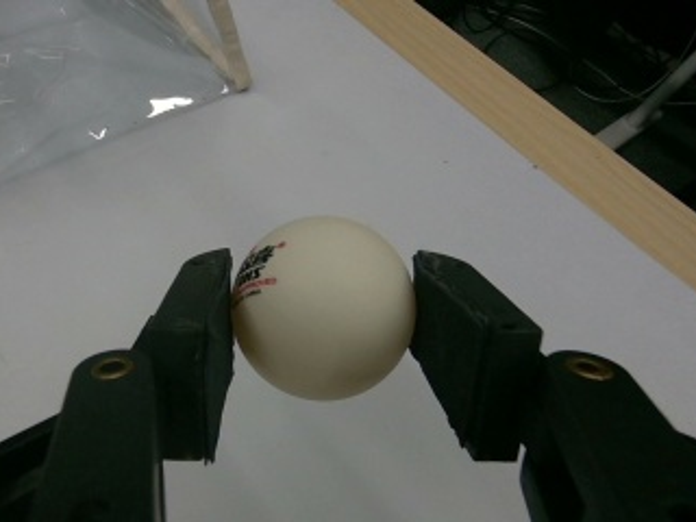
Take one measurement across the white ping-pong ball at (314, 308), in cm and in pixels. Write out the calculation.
Physical size ≈ 3.4 cm
Edges: (233, 308), (414, 308)
Size in pixels = 414 - 233 = 181 px
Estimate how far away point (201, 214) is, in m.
0.235
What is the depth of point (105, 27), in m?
0.298
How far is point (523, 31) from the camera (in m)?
1.507
